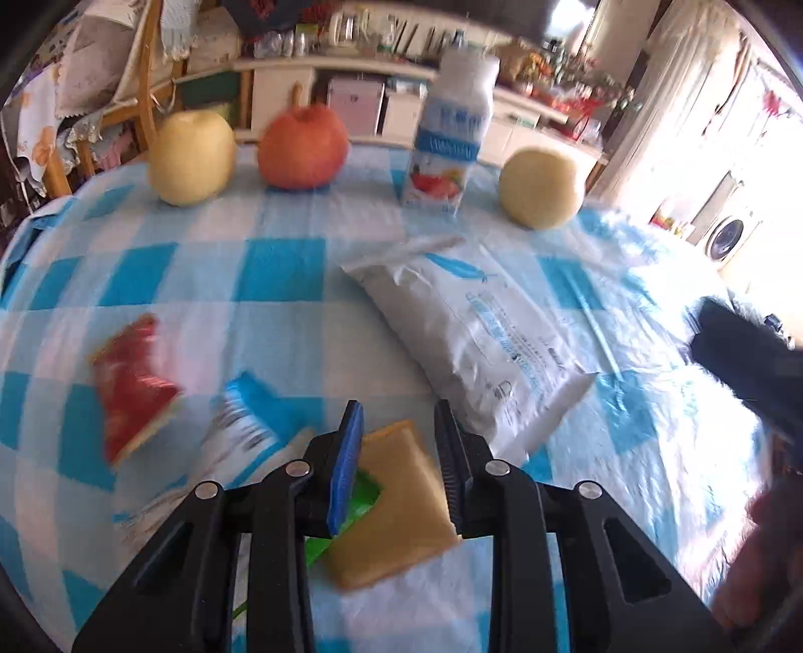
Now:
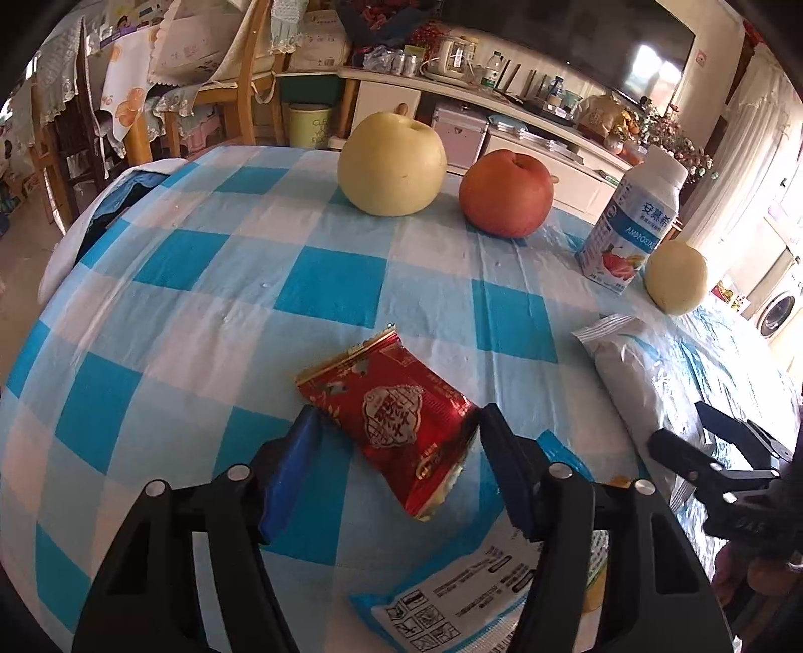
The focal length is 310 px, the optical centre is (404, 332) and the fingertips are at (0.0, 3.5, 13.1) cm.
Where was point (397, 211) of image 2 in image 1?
[196, 197]
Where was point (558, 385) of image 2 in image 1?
[315, 323]
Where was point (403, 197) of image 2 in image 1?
[194, 185]
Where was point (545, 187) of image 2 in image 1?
[332, 133]
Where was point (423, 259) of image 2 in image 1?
[209, 234]
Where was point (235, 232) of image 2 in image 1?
[87, 253]
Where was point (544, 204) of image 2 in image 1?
[333, 149]
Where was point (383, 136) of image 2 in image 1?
[164, 141]
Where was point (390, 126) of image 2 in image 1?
[169, 131]
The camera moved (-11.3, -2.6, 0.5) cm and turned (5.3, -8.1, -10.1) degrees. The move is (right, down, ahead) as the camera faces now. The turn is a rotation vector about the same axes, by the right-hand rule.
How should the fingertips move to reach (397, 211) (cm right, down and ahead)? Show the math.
Same point in image 1: (196, 197)
Lens distortion: too large to triangulate
Depth: about 21.1 cm
Right of the camera: about -0.5 cm
Down from the camera: about -8.7 cm
From the fingertips = (right, down, depth) - fingertips = (-0.5, -8.7, 21.1) - (0.0, 3.5, 13.1) = (-0.5, -12.2, 8.0) cm
Would closing now pinch that exact spot? no
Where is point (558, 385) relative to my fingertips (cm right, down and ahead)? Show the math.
Same point in image 1: (315, 323)
Lens distortion: too large to triangulate
Depth: about 16.1 cm
Right of the camera: about 8.9 cm
Down from the camera: about 3.1 cm
From the fingertips = (right, down, depth) - fingertips = (8.9, 3.1, 16.1) - (0.0, 3.5, 13.1) = (8.9, -0.4, 3.0) cm
Would closing now pinch that exact spot? no
